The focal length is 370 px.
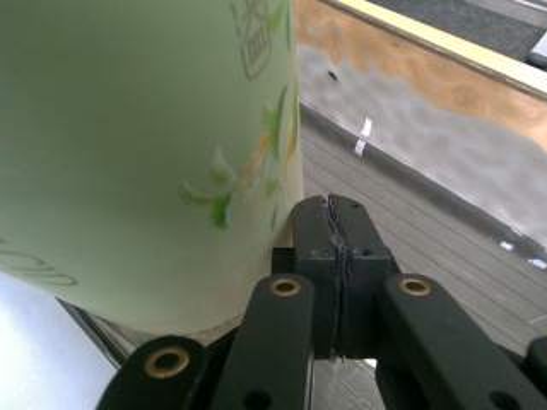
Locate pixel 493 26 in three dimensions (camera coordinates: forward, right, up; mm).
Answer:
(1172, 722, 587)

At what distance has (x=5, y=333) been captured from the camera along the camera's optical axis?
18.2 centimetres

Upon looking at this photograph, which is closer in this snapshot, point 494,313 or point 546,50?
point 494,313

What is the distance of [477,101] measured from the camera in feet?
0.473

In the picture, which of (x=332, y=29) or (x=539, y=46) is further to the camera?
(x=539, y=46)

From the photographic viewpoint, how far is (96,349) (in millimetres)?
173

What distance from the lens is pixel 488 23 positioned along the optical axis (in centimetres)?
118.0

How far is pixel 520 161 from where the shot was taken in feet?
0.491

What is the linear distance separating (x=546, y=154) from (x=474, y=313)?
0.074 meters

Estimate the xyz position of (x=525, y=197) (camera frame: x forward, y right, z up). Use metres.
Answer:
(0.160, 0.114, 0.003)

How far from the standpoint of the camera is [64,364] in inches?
6.76

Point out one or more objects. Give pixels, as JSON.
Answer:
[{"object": "green bottle", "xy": [101, 146]}]

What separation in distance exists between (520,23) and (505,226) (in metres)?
1.349

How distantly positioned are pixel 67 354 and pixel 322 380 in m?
0.116

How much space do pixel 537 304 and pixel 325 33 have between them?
0.522 feet

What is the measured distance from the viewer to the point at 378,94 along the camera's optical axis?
180mm

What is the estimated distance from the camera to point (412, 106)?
17.0 centimetres

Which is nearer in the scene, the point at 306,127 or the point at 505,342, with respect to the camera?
the point at 505,342
